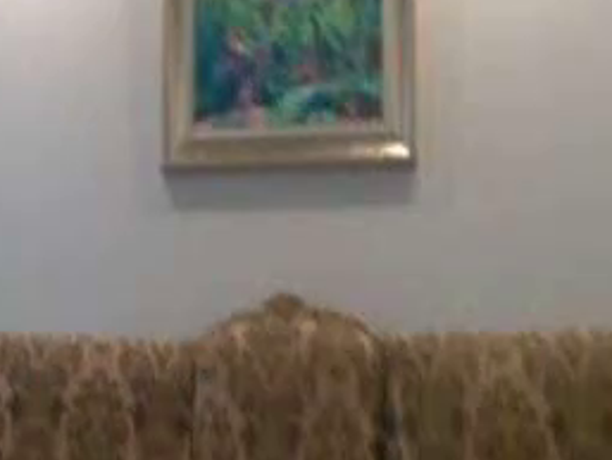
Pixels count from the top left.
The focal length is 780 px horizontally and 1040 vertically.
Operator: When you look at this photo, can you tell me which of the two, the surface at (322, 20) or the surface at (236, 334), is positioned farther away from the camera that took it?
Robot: The surface at (322, 20) is the farther one.
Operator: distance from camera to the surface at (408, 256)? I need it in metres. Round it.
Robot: It's 2.5 m away.
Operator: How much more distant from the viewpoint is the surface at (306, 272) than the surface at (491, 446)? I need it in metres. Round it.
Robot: It's 0.4 m deeper.
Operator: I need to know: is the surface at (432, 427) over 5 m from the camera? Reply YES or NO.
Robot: NO
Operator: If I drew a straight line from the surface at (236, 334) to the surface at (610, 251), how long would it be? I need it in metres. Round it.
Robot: About 1.1 m, straight-line.
